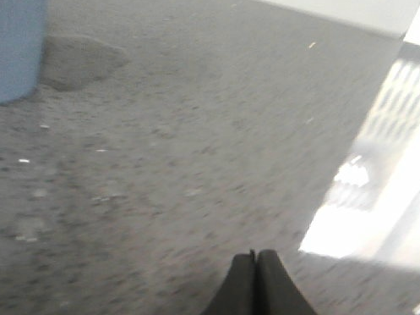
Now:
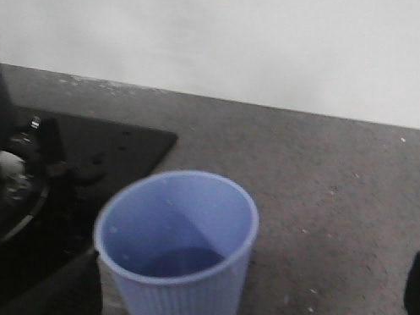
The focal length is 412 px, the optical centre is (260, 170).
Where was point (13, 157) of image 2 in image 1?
out of view
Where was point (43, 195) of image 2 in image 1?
out of view
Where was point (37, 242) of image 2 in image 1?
out of view
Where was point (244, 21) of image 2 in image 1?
out of view
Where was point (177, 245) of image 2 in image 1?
out of view
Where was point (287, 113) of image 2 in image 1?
out of view
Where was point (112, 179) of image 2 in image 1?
out of view
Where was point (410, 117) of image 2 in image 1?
out of view
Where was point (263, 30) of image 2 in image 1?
out of view
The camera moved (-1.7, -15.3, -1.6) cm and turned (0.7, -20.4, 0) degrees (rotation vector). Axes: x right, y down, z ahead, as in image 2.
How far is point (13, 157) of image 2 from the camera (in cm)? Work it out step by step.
Same point in image 1: out of view, so can't triangulate
Depth by eye ≈ 39.9 cm
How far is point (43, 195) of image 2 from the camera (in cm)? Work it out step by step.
Same point in image 1: out of view, so can't triangulate
Depth by eye ≈ 37.1 cm
